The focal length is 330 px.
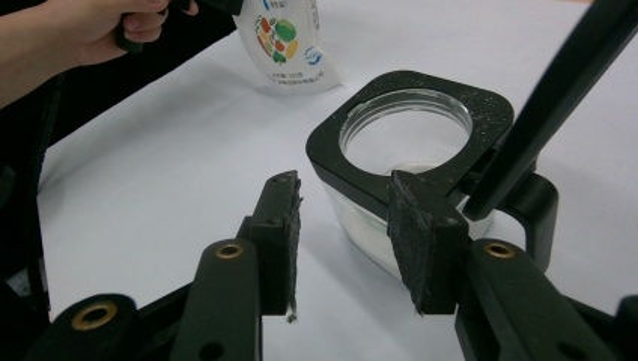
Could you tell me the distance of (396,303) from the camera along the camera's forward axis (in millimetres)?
176

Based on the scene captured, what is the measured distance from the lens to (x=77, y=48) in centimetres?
31.5

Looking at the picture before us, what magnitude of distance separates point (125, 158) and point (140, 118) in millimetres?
76

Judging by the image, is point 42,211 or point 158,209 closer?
point 158,209

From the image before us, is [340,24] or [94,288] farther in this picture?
[340,24]

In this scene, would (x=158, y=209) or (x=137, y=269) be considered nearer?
(x=137, y=269)

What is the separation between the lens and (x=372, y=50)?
35.1 centimetres

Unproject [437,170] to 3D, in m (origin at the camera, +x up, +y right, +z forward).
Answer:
(0.004, 0.044, 0.121)

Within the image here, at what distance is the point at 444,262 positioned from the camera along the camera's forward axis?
2.94 inches

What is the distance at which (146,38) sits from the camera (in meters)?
0.324

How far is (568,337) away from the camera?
4.9 centimetres

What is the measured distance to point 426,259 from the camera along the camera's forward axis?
7.6 centimetres

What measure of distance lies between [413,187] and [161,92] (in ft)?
1.425

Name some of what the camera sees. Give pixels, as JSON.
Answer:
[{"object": "jar", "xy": [410, 136]}]

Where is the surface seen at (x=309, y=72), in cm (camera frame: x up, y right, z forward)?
(10.2, -0.8, 30.8)

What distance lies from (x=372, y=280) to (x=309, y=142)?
0.295 ft

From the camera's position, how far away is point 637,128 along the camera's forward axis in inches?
7.81

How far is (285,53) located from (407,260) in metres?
0.254
